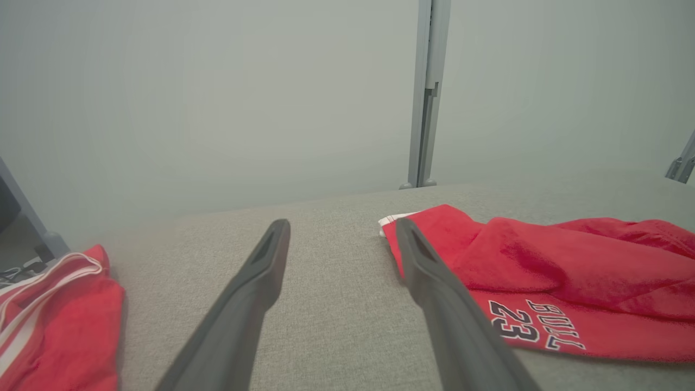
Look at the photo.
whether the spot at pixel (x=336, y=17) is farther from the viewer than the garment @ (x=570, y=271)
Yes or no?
Yes.
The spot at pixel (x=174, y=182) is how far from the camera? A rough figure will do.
Approx. 61 centimeters.
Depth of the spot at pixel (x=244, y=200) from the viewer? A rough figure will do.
Approx. 67 centimeters.
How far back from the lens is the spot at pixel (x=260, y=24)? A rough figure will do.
Approx. 52 centimeters.
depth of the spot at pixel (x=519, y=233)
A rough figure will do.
Approx. 24 centimeters.
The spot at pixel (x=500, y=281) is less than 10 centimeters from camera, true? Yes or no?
No.
